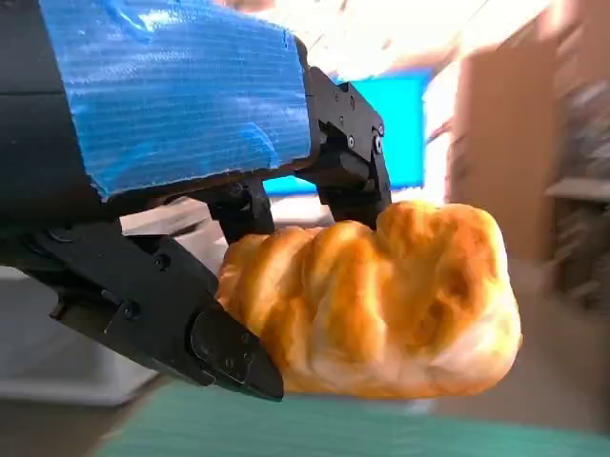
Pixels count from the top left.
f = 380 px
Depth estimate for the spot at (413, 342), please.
11.4 cm

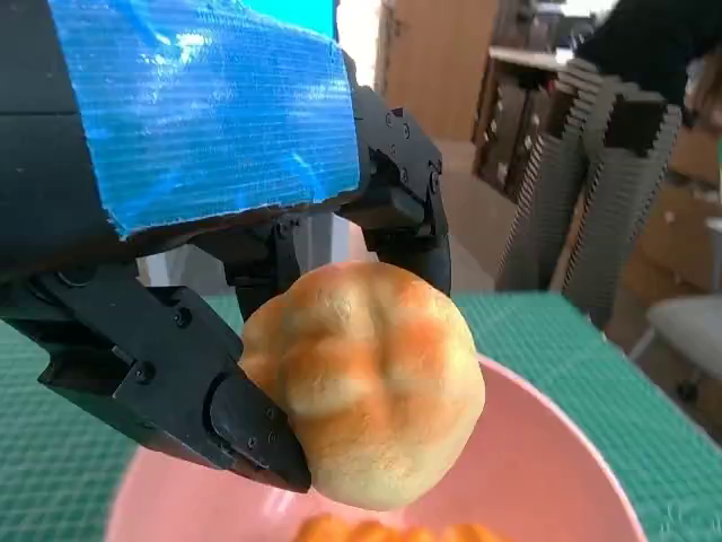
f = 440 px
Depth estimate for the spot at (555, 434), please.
21.9 cm

